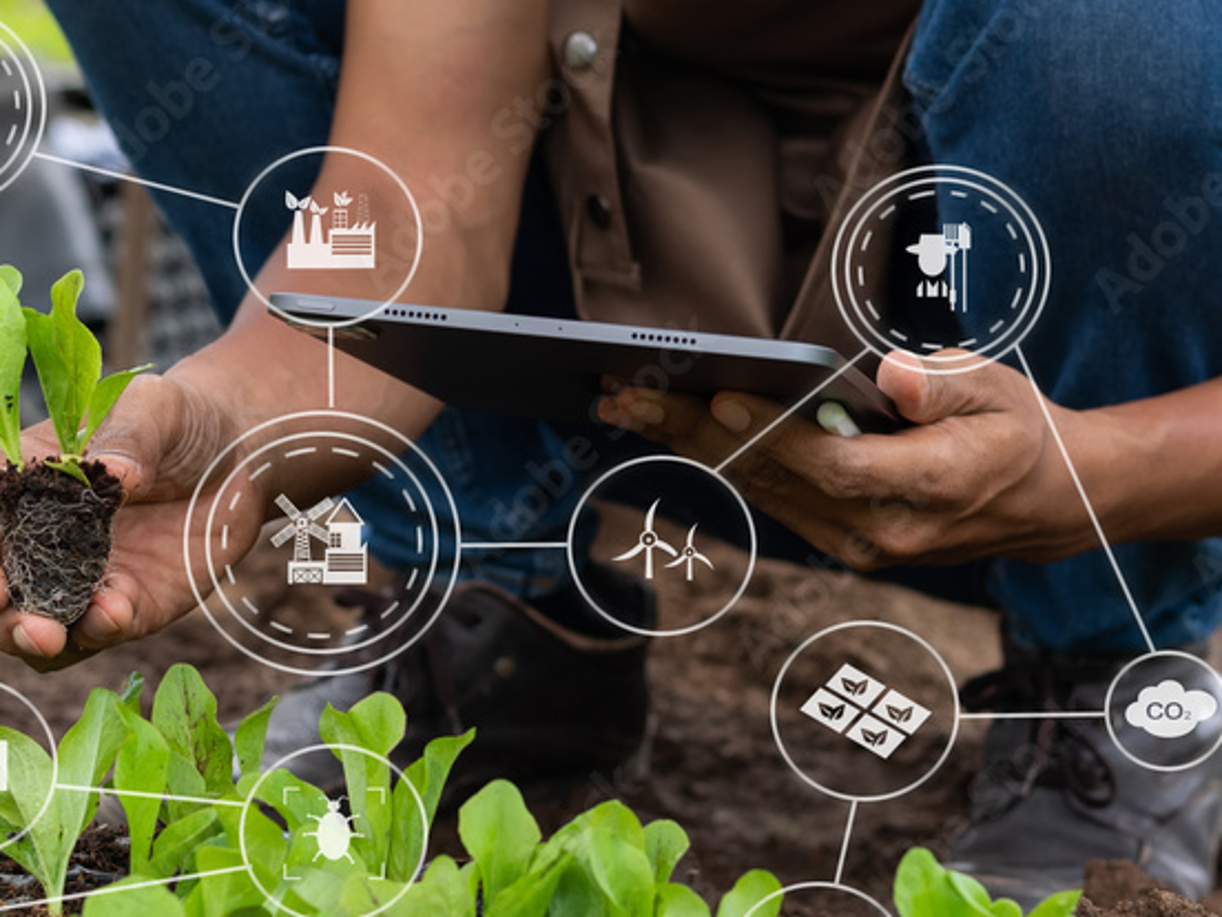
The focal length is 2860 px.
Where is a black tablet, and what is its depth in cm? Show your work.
Location: (576, 359)
Opposite edges: (275, 311), (886, 399)
Size in the image = √((886 − 275)² + (399 − 311)²) = 617 px
True size ≈ 22.5 cm
Depth = focal length × true size / size in the image = 2860 × 22.5 / 617 = 104.3 cm
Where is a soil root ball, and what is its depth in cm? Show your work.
Location: (54, 534)
Opposite edges: (54, 619), (56, 468)
Size in the image = √((56 − 54)² + (619 − 468)²) = 151 px
True size ≈ 5.6 cm
Depth = focal length × true size / size in the image = 2860 × 5.6 / 151 = 106.1 cm
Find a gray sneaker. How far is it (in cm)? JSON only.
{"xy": [1092, 787], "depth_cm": 133.1}
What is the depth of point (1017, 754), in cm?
135.5
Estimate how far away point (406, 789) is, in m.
1.053
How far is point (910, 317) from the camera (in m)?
1.329
